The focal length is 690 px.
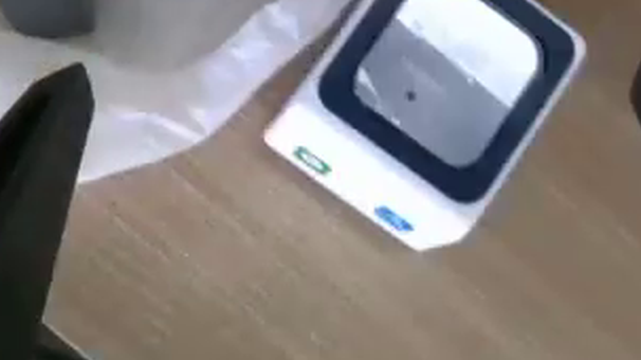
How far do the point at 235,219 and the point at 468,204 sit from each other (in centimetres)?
11.0

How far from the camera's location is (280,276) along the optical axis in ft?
1.045

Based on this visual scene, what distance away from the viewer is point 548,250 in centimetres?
35.2

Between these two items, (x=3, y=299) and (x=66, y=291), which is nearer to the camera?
(x=3, y=299)

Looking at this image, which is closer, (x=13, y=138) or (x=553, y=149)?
(x=13, y=138)

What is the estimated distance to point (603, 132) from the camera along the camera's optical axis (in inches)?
14.49

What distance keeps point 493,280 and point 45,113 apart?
0.279 metres

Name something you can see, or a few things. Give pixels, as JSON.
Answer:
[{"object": "bag", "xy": [180, 15]}]

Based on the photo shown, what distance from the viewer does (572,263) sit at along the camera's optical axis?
1.160ft

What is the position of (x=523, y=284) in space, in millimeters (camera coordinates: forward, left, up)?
(346, -100, -51)

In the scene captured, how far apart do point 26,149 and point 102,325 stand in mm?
222

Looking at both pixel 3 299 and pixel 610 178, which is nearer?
pixel 3 299

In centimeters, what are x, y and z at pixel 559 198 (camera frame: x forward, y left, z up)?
(35.8, -12.3, -0.9)

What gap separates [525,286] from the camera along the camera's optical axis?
1.136ft

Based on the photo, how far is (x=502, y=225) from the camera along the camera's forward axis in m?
0.350

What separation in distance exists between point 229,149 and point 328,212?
0.182 ft

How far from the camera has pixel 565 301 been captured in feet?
1.147

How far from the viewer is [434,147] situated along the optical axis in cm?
26.2
